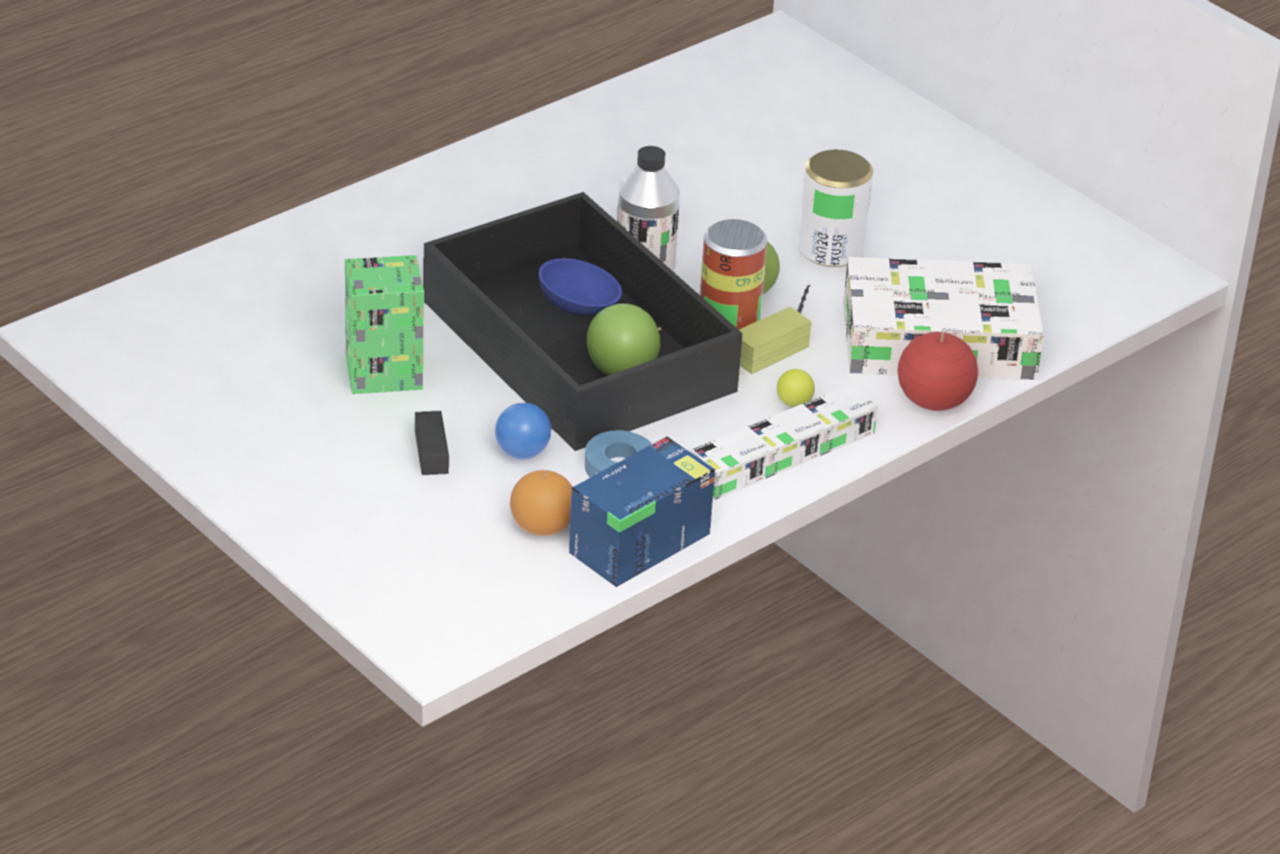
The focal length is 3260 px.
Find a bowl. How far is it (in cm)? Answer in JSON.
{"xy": [578, 286], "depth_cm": 341.7}
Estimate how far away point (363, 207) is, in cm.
360.4
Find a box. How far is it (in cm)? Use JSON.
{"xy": [946, 305], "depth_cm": 340.4}
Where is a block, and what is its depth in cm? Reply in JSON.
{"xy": [774, 339], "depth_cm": 338.7}
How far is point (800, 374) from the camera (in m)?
3.330
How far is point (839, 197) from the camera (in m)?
3.496
